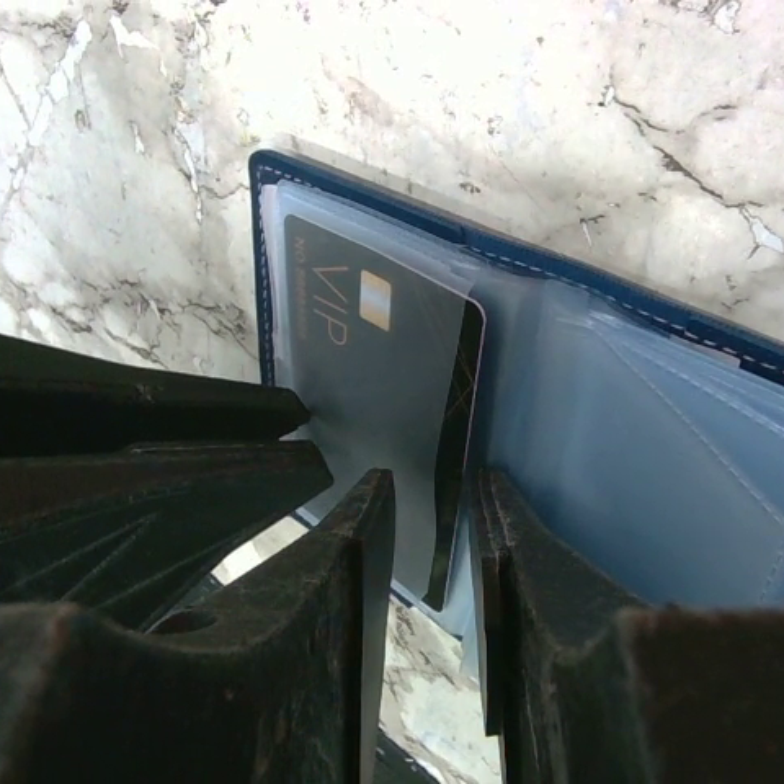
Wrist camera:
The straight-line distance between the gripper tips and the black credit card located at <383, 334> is 3.4 centimetres.
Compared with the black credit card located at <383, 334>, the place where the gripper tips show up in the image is lower.
